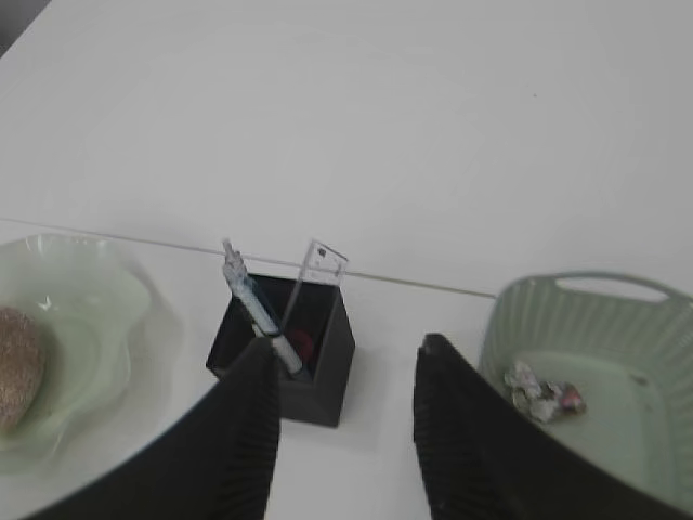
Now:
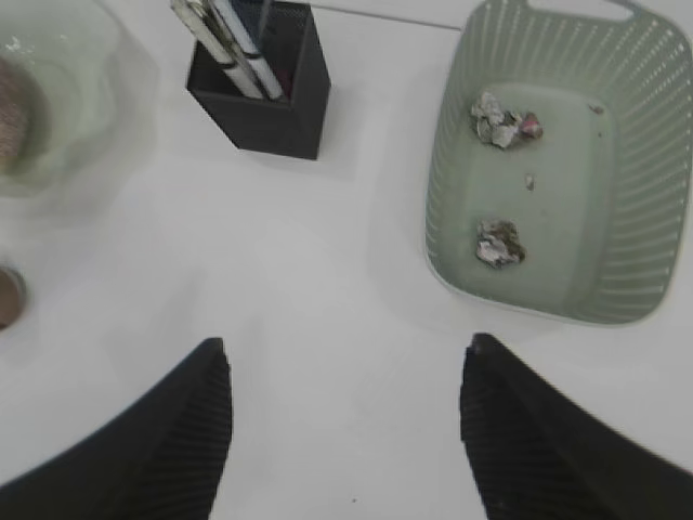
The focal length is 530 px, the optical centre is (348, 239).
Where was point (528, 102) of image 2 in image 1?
[566, 372]
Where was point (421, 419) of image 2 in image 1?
out of view
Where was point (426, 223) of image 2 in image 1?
out of view
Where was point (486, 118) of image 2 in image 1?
[522, 389]
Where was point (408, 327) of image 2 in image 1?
out of view
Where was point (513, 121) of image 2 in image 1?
[552, 395]
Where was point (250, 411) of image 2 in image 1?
out of view
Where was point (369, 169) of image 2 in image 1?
[398, 444]
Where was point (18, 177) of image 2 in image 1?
[15, 443]
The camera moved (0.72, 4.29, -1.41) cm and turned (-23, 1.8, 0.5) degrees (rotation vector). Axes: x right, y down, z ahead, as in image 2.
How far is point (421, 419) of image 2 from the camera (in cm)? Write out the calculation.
Match in image 1: out of view, so can't triangulate
Depth ≈ 40.3 cm
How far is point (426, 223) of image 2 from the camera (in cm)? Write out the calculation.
Match in image 1: out of view, so can't triangulate
Depth ≈ 33.7 cm
